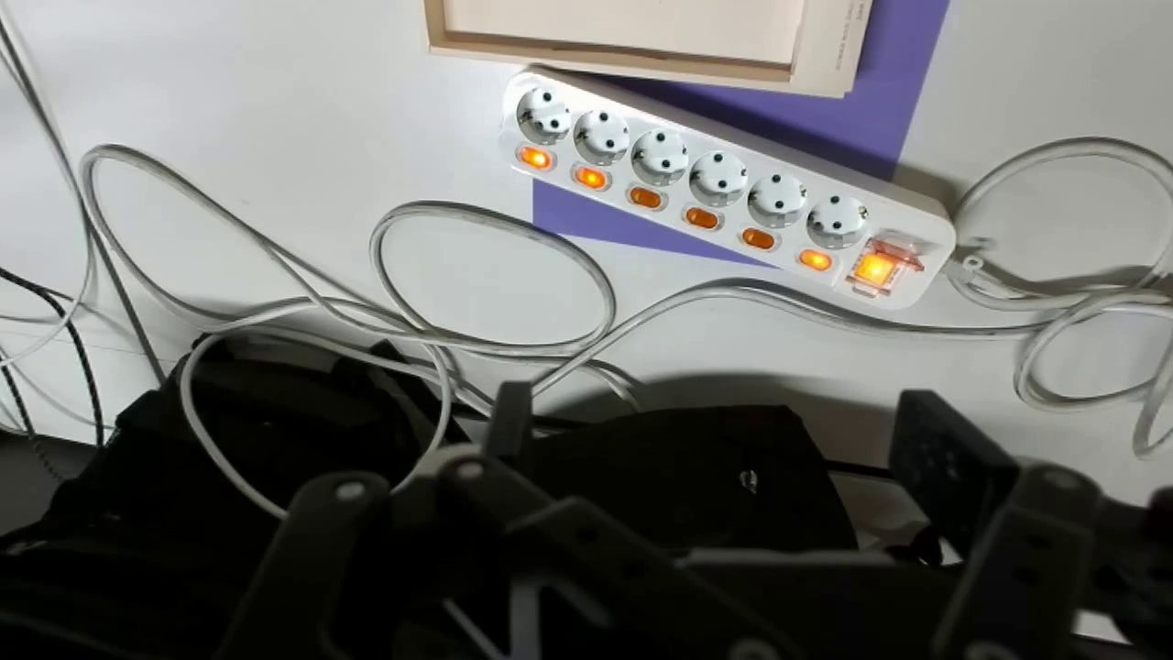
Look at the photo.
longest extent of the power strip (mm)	312
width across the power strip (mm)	76
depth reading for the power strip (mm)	458
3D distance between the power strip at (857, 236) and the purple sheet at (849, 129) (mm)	72
